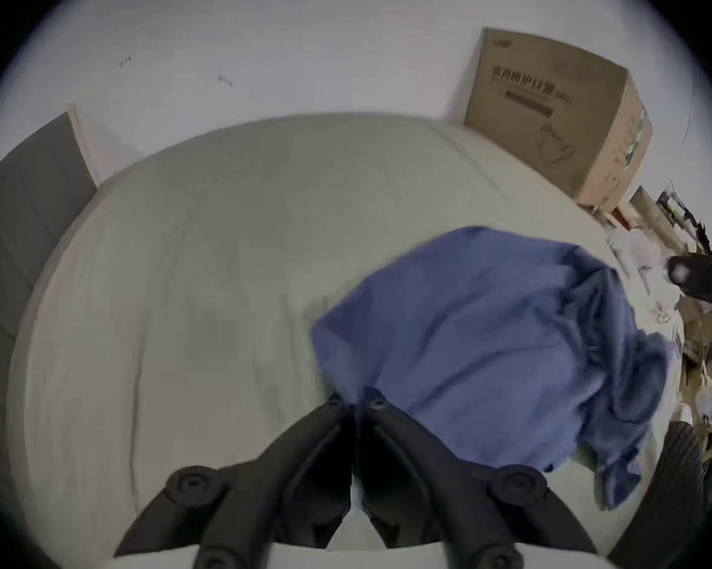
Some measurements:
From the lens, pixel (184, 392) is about 13.4 centimetres away.
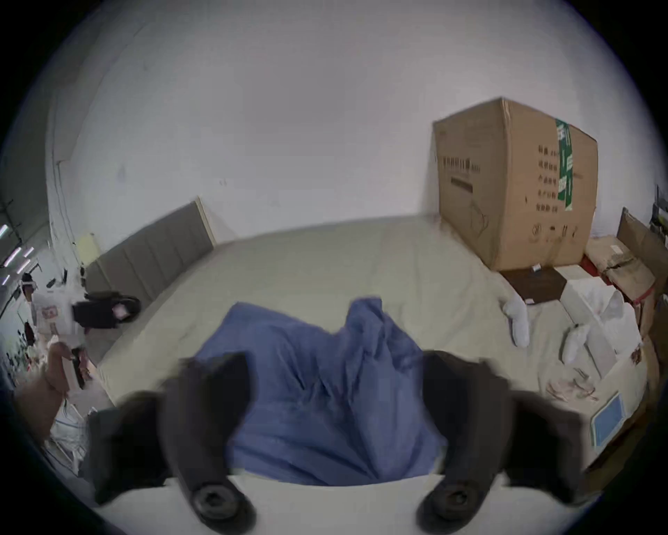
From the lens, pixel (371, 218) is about 104.6 centimetres away.
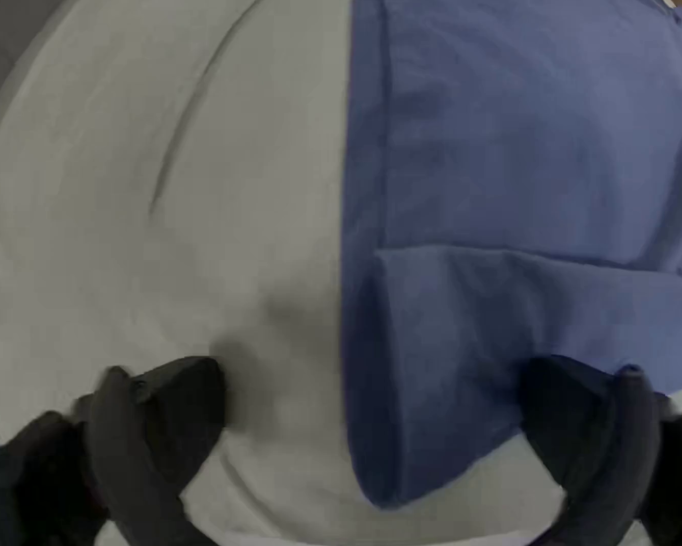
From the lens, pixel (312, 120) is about 10.1 centimetres away.
